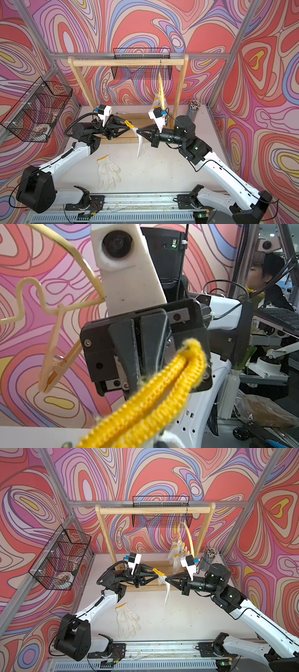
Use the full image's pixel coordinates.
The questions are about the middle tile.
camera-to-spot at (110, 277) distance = 18.9 centimetres
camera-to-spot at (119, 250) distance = 17.0 centimetres
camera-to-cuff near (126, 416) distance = 9.0 centimetres
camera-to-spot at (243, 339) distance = 55.1 centimetres
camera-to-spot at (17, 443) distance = 63.4 centimetres
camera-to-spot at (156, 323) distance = 18.5 centimetres
